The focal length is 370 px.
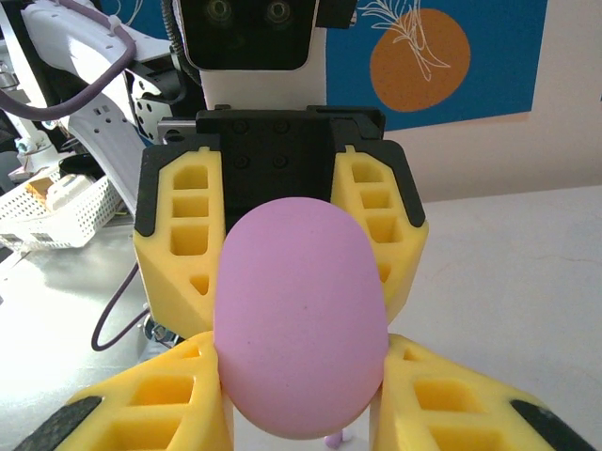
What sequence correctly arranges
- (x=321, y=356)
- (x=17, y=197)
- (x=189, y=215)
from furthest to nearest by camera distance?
(x=17, y=197) > (x=189, y=215) > (x=321, y=356)

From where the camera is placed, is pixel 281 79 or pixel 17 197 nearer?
pixel 281 79

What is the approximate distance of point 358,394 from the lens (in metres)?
0.08

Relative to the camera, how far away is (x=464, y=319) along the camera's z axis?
17.90 inches

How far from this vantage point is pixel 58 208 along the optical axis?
78.6 centimetres

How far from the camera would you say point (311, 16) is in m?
0.11

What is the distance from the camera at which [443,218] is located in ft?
2.10

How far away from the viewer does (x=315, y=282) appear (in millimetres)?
84

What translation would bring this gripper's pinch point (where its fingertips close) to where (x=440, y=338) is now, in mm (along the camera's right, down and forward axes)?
(168, 102, 345)

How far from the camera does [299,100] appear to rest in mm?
159

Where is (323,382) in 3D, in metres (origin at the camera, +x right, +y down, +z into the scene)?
(0.005, 0.033, 0.077)

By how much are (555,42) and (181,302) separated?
71.7 cm

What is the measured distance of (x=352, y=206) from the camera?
12.0cm

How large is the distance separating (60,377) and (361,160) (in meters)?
0.56

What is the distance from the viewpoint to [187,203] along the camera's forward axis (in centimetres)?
11.3

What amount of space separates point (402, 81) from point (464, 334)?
42.3 centimetres

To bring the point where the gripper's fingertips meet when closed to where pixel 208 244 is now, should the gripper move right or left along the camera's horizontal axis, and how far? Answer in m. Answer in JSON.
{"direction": "left", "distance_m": 0.027}

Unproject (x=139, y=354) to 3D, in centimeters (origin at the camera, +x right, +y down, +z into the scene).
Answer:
(-22.0, 17.8, 50.7)

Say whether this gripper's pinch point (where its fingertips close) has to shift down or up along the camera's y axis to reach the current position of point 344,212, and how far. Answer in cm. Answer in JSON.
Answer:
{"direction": "up", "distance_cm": 3.7}

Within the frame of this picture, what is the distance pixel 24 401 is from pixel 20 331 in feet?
0.55

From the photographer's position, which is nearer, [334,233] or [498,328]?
[334,233]

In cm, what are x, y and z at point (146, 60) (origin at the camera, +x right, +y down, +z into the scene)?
(-11.4, -12.3, 27.3)

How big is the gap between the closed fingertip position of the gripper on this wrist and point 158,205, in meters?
0.06

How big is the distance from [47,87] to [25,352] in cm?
41.0

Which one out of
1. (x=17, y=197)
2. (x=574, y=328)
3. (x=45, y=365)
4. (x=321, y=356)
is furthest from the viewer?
(x=17, y=197)

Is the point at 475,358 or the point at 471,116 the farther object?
the point at 471,116

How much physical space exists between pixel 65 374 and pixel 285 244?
56.0cm
